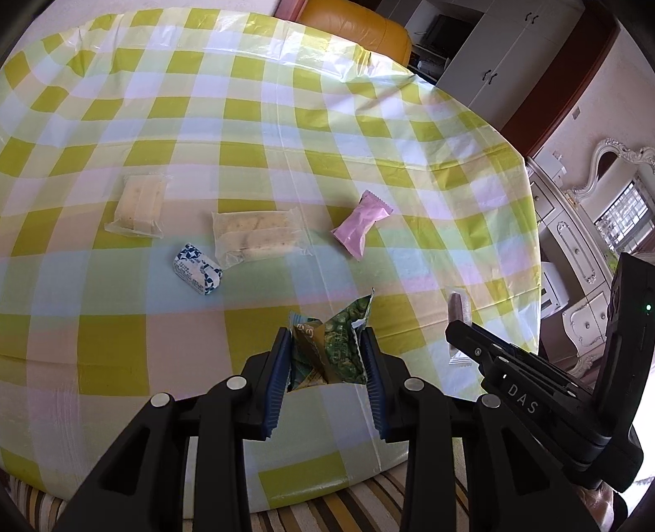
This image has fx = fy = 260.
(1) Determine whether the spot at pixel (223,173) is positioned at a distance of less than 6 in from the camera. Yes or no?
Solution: no
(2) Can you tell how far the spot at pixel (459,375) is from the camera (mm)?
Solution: 213 mm
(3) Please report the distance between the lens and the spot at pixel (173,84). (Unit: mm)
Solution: 270 mm
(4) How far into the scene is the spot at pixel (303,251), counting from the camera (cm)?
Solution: 21.8 cm
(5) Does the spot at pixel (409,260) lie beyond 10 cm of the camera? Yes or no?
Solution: yes
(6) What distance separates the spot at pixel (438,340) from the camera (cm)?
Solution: 22.8 cm
